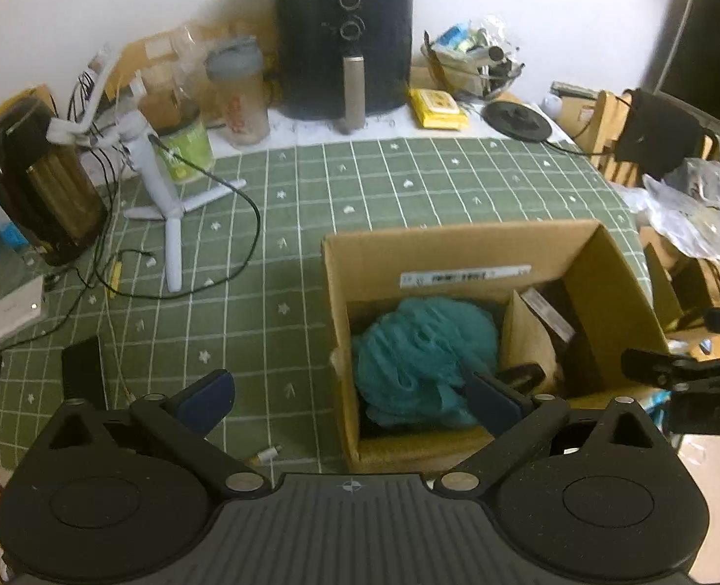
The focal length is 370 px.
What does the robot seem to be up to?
Picking from or packing an open box

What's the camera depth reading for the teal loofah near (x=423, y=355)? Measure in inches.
9.4

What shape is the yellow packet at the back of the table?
Roughly rectangular

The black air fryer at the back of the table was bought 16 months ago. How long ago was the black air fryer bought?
16 months ago

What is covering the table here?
A green patterned tablecloth with white lines

